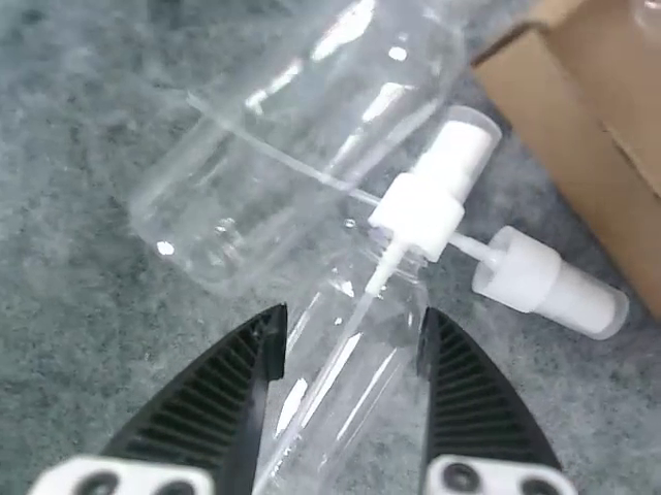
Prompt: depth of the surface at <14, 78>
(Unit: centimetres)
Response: about 14.8 cm

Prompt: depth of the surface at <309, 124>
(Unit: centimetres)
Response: about 15.2 cm

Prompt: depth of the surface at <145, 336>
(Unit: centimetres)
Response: about 16.3 cm

